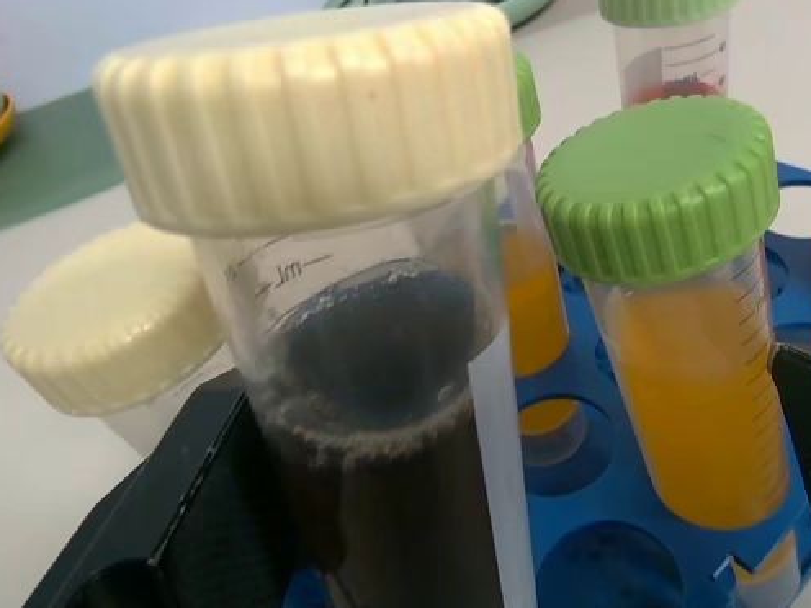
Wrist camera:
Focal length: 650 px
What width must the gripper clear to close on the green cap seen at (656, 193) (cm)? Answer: ~3.2 cm
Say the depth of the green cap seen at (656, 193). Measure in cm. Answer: ~8.5 cm
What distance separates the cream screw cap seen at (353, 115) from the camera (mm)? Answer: ~46 mm
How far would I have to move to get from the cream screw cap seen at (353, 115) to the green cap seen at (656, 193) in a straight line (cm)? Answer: ~5.1 cm
